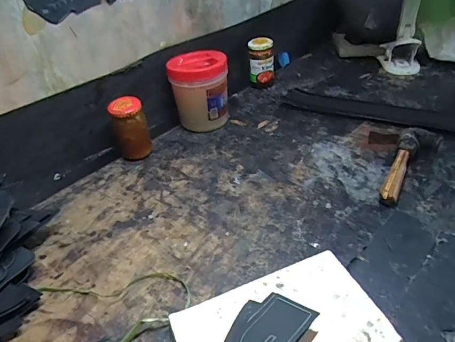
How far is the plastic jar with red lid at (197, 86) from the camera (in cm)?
74.9
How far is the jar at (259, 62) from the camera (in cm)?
86.0
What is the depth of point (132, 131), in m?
0.65
